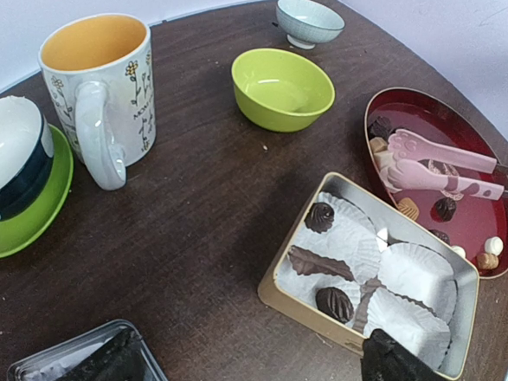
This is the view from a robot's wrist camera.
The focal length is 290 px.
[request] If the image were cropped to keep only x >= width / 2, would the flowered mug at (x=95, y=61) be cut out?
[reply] Yes
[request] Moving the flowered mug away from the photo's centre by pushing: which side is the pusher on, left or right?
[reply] Right
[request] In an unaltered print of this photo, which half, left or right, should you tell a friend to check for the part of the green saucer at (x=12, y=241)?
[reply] Left
